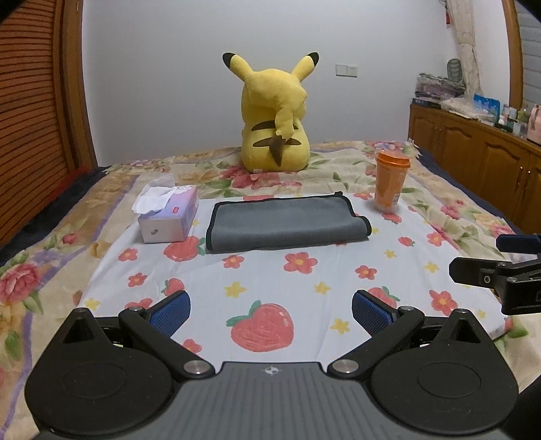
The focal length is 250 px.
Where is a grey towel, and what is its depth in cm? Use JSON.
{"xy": [287, 222], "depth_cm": 48.2}
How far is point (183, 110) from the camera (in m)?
1.541
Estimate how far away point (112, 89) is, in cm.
133.7
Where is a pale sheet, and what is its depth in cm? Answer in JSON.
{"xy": [271, 278], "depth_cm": 37.3}
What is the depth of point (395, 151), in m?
1.021
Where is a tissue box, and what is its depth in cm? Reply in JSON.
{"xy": [169, 217], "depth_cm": 42.9}
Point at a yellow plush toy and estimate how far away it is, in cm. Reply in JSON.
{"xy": [276, 115], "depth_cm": 72.8}
